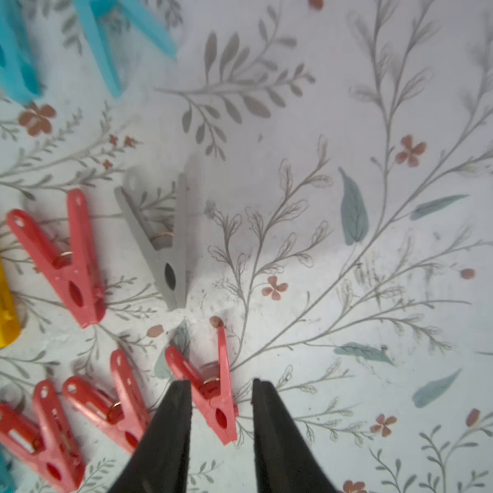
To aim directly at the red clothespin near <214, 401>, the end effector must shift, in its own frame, down.
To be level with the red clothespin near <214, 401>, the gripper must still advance 26 millimetres.
